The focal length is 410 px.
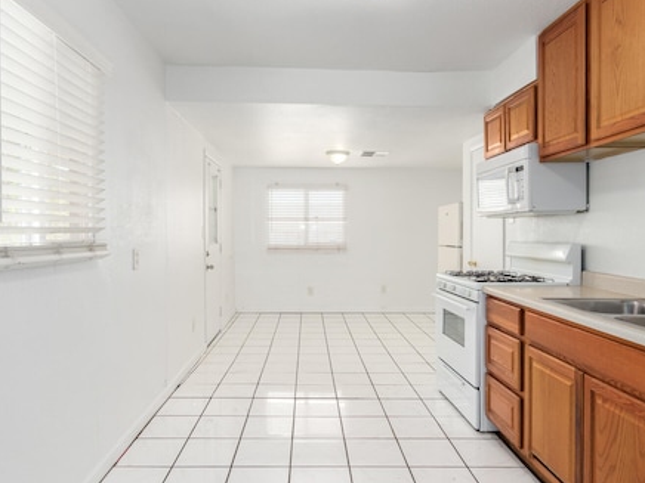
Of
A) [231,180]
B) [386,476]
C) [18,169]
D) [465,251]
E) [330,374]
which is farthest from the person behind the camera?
[231,180]

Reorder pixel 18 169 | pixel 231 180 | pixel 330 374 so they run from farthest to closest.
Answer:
1. pixel 231 180
2. pixel 330 374
3. pixel 18 169

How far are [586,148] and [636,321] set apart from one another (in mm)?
948

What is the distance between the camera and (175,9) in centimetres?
229

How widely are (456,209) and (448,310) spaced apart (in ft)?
6.68

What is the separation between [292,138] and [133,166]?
2087mm

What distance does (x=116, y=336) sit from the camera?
222cm

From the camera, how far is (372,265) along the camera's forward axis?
258 inches

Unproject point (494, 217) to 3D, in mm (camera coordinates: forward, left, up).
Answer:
(3616, -1472, 207)

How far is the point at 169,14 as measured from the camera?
7.69 ft

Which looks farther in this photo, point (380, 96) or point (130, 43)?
point (380, 96)

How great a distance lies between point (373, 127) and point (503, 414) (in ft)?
8.51

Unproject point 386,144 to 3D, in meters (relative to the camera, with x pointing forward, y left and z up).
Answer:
(4.62, -0.71, 1.09)

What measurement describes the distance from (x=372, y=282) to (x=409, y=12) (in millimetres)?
4655

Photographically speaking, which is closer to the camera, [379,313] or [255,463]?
[255,463]

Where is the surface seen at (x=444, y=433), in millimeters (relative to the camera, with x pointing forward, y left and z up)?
(2627, -752, -1193)

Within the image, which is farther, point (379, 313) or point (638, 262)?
point (379, 313)

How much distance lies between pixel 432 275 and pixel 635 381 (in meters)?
5.20

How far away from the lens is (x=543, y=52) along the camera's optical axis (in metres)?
2.60

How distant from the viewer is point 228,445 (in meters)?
2.41

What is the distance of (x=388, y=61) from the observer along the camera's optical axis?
3.04 m

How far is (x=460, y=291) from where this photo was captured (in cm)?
290

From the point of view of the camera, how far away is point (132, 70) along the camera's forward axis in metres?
2.46
